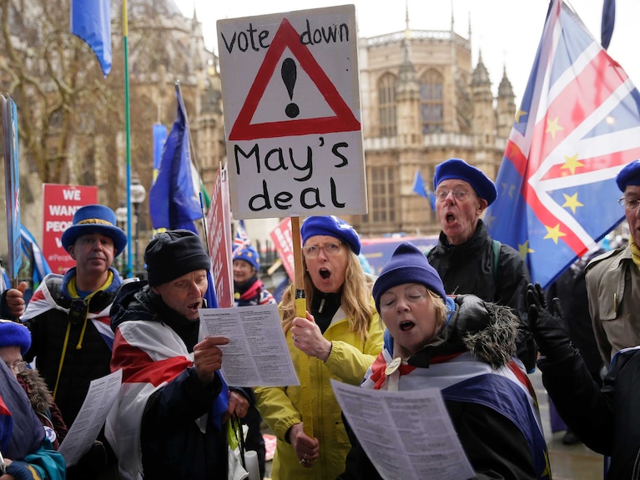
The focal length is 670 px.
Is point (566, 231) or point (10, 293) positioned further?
point (566, 231)

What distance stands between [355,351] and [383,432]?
0.90 m

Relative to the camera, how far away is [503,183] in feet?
15.7

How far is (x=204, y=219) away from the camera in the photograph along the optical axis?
3.24m

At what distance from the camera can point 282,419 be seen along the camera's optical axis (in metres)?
3.00

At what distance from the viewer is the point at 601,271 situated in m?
3.58

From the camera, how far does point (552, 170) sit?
15.2 ft

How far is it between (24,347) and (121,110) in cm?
1761

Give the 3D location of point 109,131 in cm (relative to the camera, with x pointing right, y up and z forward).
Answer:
(-629, 325, 1981)

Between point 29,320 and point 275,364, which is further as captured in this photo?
point 29,320

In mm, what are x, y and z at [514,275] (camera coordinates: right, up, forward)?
(942, -174, 3253)

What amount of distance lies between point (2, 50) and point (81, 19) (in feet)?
47.2

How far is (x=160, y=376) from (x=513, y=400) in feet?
4.59

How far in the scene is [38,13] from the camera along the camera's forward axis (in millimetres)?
18401

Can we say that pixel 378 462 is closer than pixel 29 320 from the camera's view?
Yes

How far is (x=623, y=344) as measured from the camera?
336cm

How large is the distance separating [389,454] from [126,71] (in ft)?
23.0

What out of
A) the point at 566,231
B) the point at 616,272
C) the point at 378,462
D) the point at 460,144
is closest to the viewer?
the point at 378,462

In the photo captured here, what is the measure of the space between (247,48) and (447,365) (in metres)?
1.48

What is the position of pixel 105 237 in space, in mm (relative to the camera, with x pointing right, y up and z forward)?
(-1309, 15, 4041)

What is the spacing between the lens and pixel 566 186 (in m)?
4.50

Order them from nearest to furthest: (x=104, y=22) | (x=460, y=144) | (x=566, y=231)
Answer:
(x=566, y=231) < (x=104, y=22) < (x=460, y=144)

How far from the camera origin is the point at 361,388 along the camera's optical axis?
1937mm
